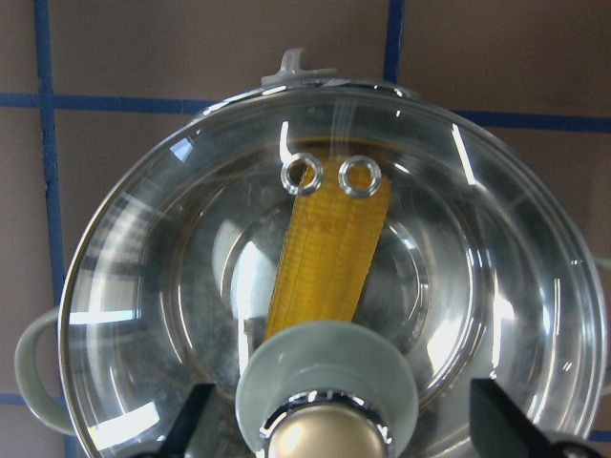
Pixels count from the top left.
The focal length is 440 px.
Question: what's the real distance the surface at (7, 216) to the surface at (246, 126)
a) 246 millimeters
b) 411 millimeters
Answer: a)

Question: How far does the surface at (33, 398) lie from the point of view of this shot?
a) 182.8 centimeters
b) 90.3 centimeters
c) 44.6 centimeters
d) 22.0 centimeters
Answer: d)

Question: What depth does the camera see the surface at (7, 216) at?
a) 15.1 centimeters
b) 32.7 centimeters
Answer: b)

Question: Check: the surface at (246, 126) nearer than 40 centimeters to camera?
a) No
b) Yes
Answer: b)

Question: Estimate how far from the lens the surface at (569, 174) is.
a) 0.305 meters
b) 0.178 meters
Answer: a)

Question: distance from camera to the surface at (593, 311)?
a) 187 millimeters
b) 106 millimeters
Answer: a)

